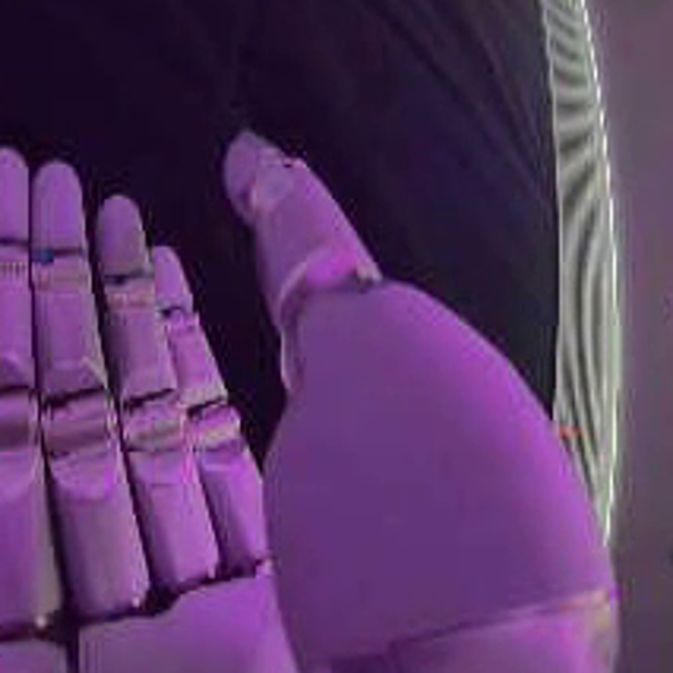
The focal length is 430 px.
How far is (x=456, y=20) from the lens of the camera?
4.292 feet

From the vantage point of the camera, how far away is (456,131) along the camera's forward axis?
1.249 metres

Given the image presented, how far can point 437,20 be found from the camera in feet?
4.027

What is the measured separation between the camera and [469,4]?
54.38 inches

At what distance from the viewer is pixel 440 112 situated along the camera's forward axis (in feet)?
3.934
